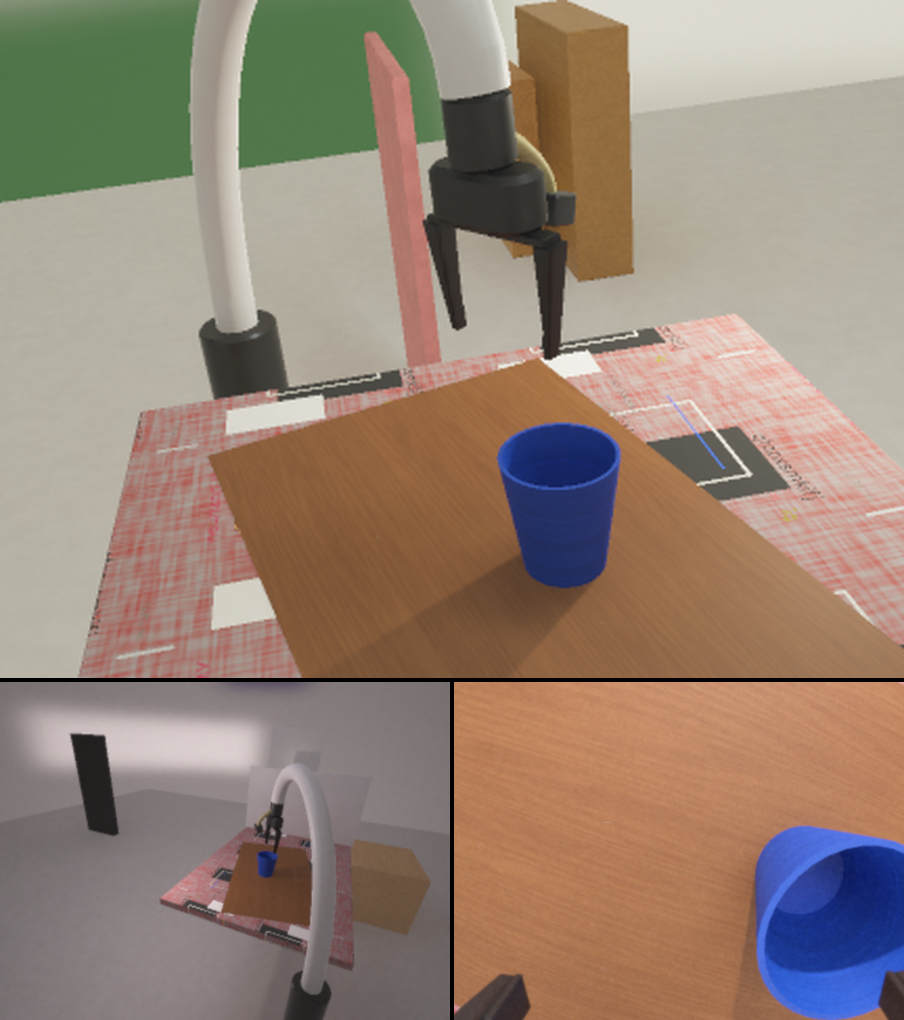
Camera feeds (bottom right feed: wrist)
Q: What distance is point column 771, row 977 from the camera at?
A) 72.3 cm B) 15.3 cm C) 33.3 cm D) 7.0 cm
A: B
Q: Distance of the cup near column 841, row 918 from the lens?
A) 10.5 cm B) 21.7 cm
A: B
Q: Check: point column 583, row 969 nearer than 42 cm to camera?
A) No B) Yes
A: B
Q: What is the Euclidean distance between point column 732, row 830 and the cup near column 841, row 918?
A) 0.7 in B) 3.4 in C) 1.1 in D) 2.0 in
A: B
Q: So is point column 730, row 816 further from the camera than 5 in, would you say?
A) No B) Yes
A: B
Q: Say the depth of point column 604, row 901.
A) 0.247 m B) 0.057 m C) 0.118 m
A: A
